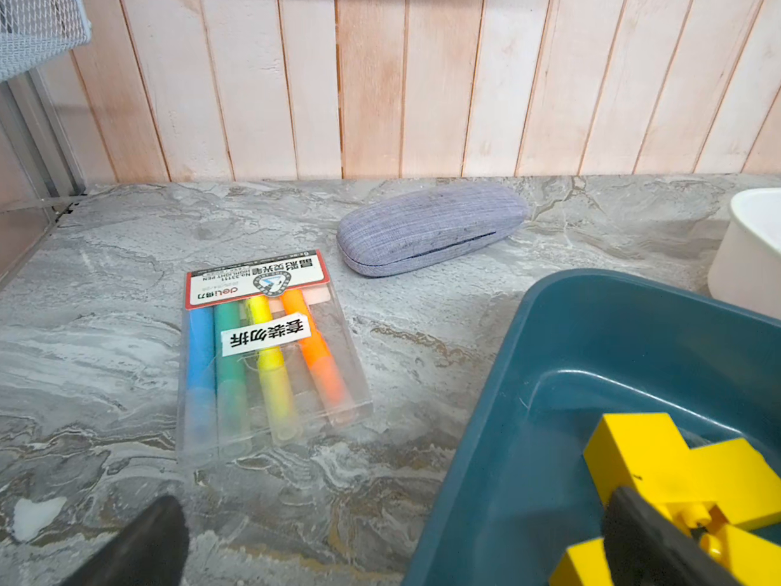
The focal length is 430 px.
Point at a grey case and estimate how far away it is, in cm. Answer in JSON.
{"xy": [416, 230], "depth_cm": 31.2}
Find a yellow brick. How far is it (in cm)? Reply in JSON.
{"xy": [755, 500], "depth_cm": 18.7}
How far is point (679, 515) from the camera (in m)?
0.174
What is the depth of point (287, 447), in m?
0.220
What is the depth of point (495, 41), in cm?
42.5
